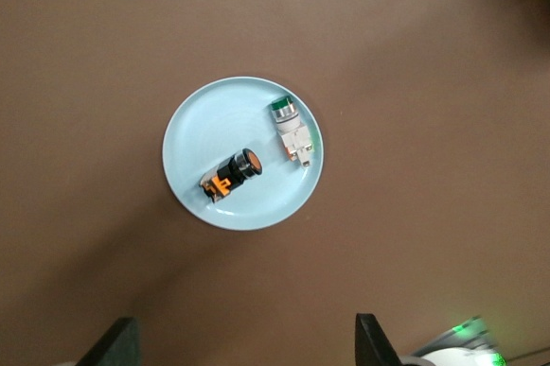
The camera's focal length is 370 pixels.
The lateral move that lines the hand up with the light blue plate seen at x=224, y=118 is two inches left.
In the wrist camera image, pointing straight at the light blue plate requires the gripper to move up.
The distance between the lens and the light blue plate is sixteen inches.
